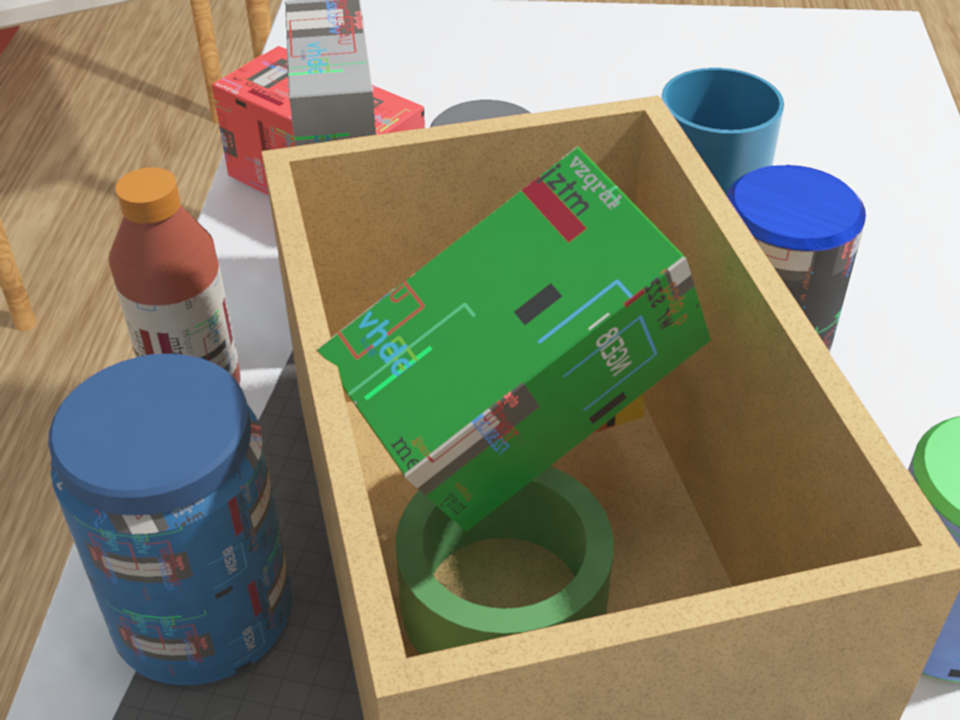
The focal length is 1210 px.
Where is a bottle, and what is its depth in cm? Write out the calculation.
Pixel: (169, 274)
Opposite edges: (117, 291), (219, 270)
Span in the image = sqrt((219 - 117)^2 + (291 - 270)^2) = 104 px
True span: about 5.4 cm
Depth = focal length * true span / span in the image = 1210 * 5.4 / 104 = 62.8 cm
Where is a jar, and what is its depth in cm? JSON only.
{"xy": [173, 516], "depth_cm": 48.2}
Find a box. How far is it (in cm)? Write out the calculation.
Pixel: (520, 339)
Opposite edges: (383, 446), (659, 231)
Span in the image = sqrt((659 - 383)^2 + (446 - 231)^2) = 350 px
True span: about 13.1 cm
Depth = focal length * true span / span in the image = 1210 * 13.1 / 350 = 45.3 cm
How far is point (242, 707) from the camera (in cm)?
55.6
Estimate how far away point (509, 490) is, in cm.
50.7
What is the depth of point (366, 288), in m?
0.637
